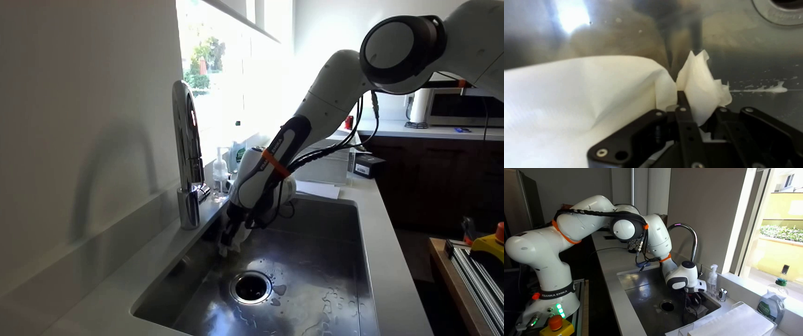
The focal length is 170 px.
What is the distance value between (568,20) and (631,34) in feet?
0.18

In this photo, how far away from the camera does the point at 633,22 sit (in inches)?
6.04

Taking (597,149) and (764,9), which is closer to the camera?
(597,149)

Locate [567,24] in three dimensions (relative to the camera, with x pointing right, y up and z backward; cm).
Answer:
(-7.7, 5.3, -15.1)

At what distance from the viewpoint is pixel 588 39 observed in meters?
0.16

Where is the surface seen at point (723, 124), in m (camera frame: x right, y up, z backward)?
(0.041, -0.024, -0.101)

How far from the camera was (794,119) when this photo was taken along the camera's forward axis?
0.23m

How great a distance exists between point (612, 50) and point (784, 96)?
0.22m

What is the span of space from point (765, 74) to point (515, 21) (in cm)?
25.7

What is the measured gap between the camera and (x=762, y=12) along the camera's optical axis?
0.513 feet

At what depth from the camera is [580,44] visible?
6.41 inches

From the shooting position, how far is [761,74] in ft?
0.66

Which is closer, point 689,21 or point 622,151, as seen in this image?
point 622,151

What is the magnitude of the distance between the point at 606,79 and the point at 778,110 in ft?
0.73

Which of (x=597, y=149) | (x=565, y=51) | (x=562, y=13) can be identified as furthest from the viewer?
(x=565, y=51)

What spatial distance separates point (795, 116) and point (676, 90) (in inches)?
7.52

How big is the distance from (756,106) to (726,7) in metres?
0.14

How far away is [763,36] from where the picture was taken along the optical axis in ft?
0.56

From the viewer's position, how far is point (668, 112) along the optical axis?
0.436ft

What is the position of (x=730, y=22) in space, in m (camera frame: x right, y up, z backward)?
(0.071, 0.058, -0.160)

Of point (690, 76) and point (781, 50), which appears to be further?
point (781, 50)

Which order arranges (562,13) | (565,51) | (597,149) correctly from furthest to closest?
(565,51), (562,13), (597,149)

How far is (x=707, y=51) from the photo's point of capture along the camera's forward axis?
0.582ft
